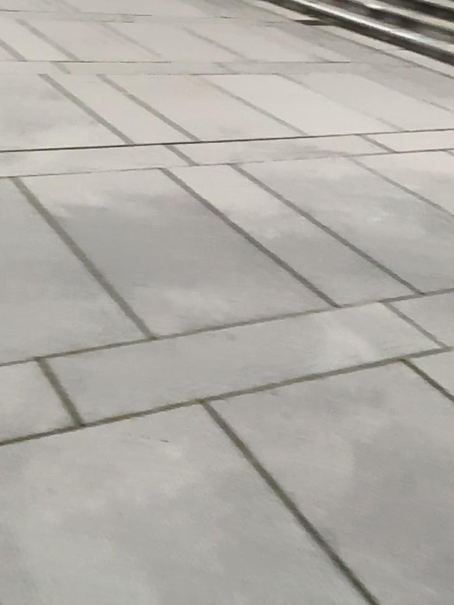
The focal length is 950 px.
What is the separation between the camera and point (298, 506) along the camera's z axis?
2.43 meters

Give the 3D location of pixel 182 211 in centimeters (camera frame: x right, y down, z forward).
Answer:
(-20, -41, 426)

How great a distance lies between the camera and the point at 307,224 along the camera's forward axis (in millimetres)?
4235

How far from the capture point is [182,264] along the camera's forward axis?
3729mm

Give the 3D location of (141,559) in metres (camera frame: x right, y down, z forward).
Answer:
(-0.19, 0.57, 2.22)

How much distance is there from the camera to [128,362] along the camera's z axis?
301cm

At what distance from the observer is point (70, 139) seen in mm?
4987

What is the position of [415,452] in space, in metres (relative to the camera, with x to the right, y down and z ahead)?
(0.52, 0.42, 2.68)

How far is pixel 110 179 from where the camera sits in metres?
4.53

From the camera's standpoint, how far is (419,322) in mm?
3432

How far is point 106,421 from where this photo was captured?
8.91ft

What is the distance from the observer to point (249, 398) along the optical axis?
288 cm

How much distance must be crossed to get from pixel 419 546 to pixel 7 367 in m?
1.33
